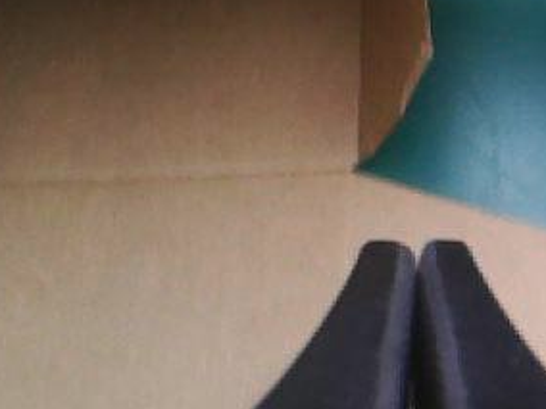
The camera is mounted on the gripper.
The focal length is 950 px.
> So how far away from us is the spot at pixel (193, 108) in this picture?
39.0 cm
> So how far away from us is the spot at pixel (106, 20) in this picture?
41.2 cm
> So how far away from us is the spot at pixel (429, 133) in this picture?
36.7 cm
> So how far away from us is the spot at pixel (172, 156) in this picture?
38.4 cm
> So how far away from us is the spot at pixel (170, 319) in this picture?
36.2 cm
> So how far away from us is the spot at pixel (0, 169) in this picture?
39.7 cm
